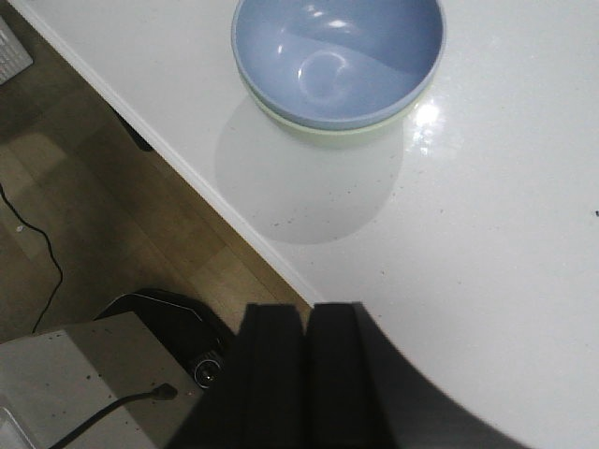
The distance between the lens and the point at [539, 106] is 13.6 inches.
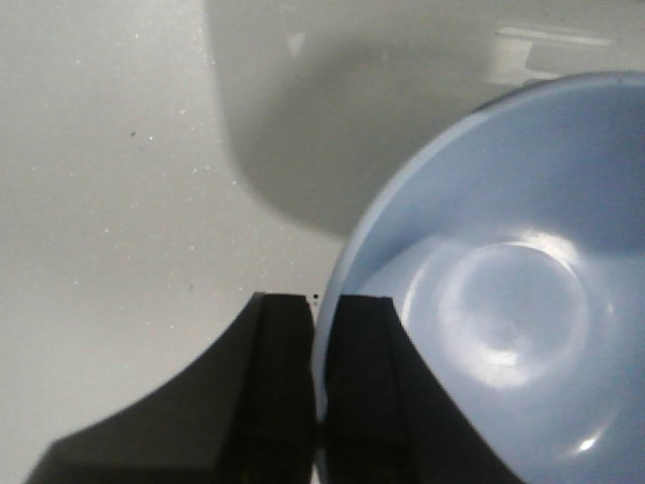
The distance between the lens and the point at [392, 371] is 3.5 inches.
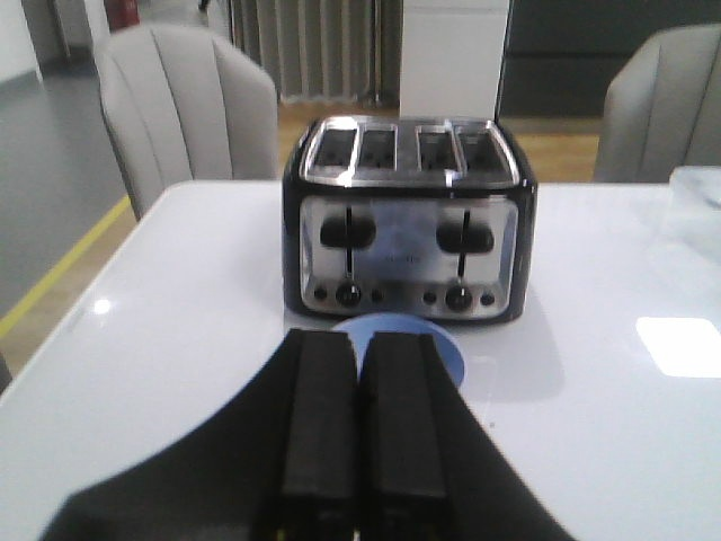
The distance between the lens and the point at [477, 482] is 2.8 inches.
